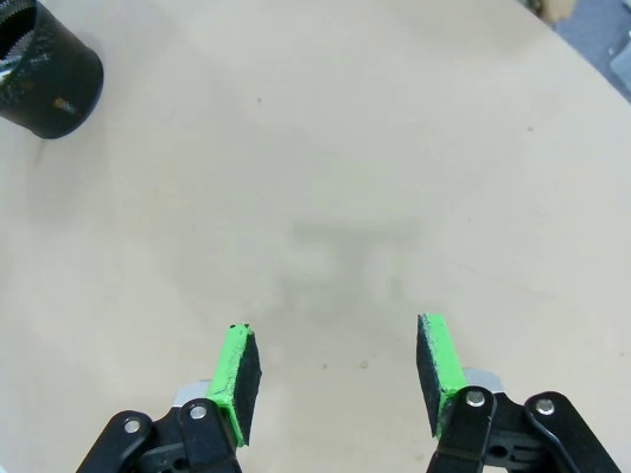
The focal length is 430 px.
How far does point x=528, y=155 lie from the point of view of this shot? Answer in meters. Just the number.
0.283
Give me the range from the camera to point x=472, y=388. Answer in meters. Just the number.
0.105
Tell me the distance from the viewpoint to point x=378, y=206. Answer in meters. Just the number.
0.282
does point x=154, y=461 exceed 0.2 metres in distance from the camera
(yes/no)
no
Which one is closer to the lens, point x=547, y=453 or point x=12, y=445, in this image?
point x=547, y=453
Tell me the distance from the viewpoint to point x=503, y=325. Answer in meters. Just the number.
0.277
